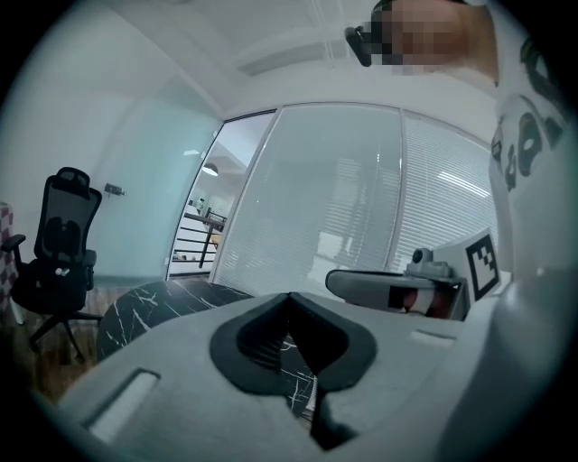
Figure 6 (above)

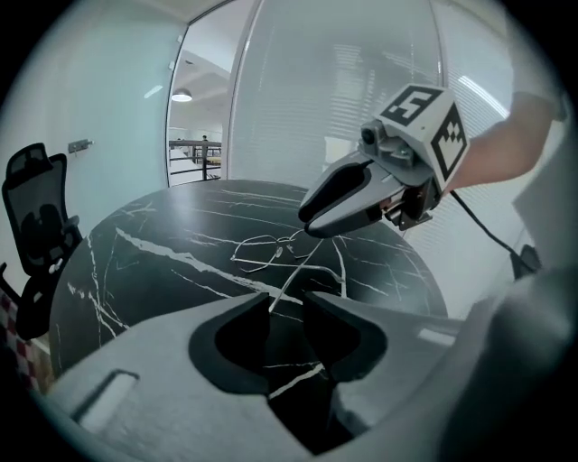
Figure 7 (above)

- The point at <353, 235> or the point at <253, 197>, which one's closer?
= point at <353, 235>
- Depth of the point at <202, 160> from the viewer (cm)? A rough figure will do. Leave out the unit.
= 175
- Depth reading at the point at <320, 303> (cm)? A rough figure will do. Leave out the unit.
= 8
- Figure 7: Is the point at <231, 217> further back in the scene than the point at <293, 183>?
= no
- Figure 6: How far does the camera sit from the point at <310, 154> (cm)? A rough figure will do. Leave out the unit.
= 96
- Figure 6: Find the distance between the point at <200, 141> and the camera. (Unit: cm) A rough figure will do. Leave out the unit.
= 145
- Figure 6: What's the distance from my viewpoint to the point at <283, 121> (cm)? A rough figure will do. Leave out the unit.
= 116
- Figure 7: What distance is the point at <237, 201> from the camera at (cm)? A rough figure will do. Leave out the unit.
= 37
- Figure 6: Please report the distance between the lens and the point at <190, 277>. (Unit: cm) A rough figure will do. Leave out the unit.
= 203
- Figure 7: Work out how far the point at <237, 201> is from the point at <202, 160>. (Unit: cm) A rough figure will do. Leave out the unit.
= 203
